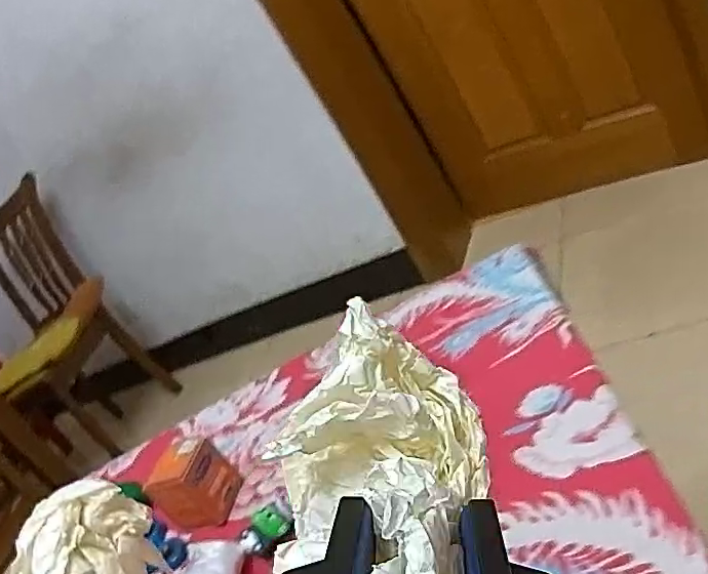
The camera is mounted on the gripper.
which of point 565,397 and point 399,570 does the camera see from farther away
Answer:
point 565,397
which of point 486,364 and point 402,284 does the camera see from farther away
Answer:
point 402,284
which of point 661,257 and point 276,104 does the camera see from farther away
Answer:
point 276,104
How far does point 486,364 sit from point 402,284?
Answer:
1.43 metres
Camera-to-point 72,76 range?
Answer:
1.72 metres
